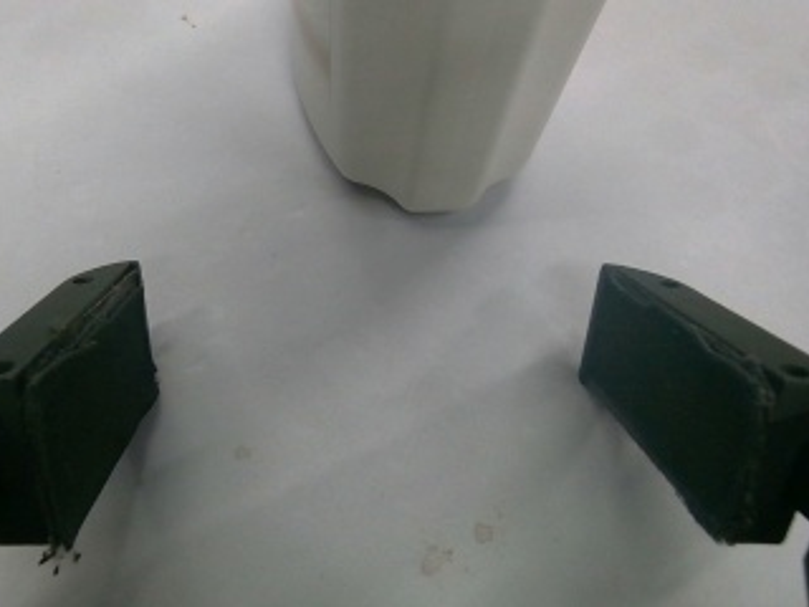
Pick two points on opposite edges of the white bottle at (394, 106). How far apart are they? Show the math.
Physical span ≈ 5.4 cm
Endpoints: (304, 106), (552, 106)
Span in pixels = 552 − 304 = 248 px
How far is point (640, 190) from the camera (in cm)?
12.4
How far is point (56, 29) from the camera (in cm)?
14.1
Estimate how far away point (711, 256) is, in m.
0.12
